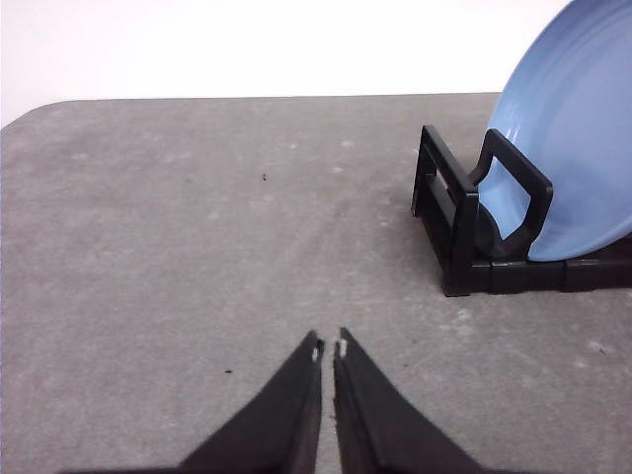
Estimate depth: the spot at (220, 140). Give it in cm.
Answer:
It's about 56 cm away.
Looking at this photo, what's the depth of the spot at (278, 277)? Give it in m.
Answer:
Depth: 0.33 m.
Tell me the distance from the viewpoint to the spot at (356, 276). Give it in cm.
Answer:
About 33 cm.
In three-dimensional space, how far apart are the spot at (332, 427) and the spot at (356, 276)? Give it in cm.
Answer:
It's about 12 cm.
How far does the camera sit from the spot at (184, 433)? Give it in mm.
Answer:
225 mm from the camera.
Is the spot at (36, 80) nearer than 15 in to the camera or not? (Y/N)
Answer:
N
